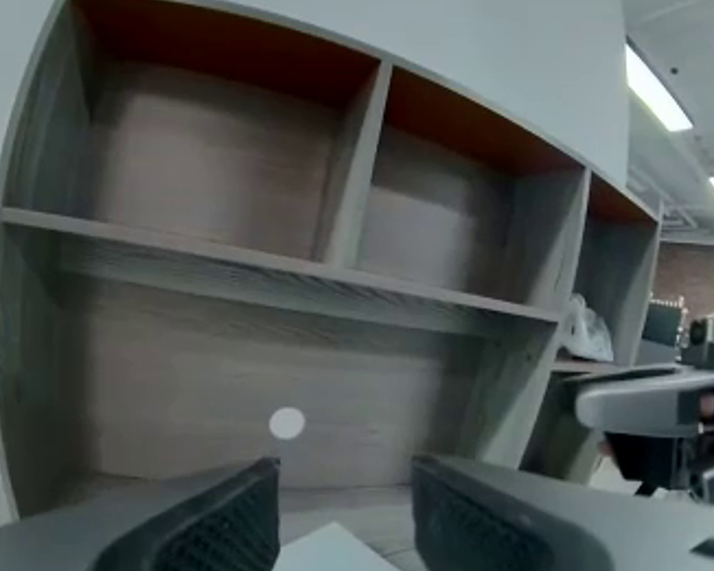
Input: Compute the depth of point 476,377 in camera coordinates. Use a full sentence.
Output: From where the picture was taken, point 476,377 is about 53.4 centimeters away.
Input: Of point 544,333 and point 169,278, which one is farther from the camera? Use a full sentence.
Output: Of the pair point 169,278 and point 544,333, the one farther out is point 544,333.
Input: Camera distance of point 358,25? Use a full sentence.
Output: The distance between the lens and point 358,25 is 40.3 centimeters.
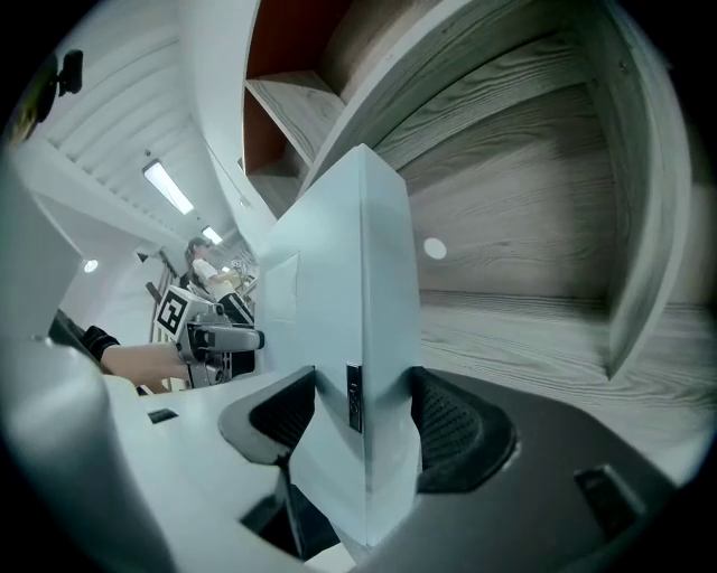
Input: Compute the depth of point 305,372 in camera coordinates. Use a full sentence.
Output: From where the picture was taken, point 305,372 is about 9.0 centimeters away.
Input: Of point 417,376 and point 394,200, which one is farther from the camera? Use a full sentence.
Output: Of the pair point 394,200 and point 417,376, the one farther out is point 394,200.
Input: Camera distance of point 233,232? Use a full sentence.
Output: The distance between the lens and point 233,232 is 353.6 centimeters.
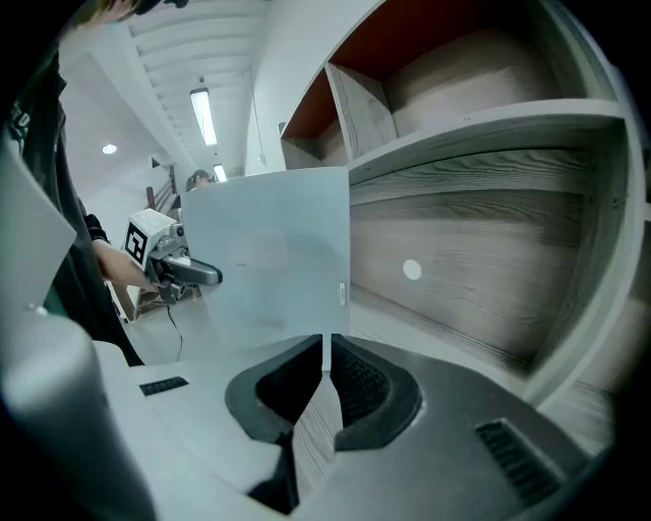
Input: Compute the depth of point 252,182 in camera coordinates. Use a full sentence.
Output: From where the picture was taken, point 252,182 is about 15.5 centimeters away.
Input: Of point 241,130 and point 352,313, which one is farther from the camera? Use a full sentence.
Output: Of the pair point 352,313 and point 241,130, the one farther out is point 241,130.
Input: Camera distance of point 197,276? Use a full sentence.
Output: The distance between the lens and point 197,276 is 17.3 centimeters.
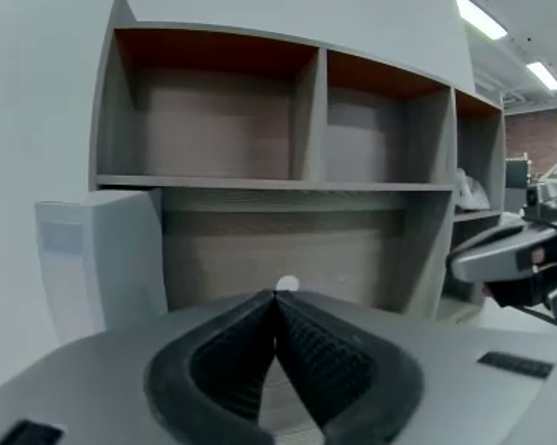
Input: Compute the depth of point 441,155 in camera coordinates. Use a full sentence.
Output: From where the picture was taken, point 441,155 is about 42.1 centimeters away.
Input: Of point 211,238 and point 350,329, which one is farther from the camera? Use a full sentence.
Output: Of the pair point 350,329 and point 211,238, the one farther out is point 211,238.
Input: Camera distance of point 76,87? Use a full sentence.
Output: The distance between the lens and point 76,87 is 29.8 centimeters.
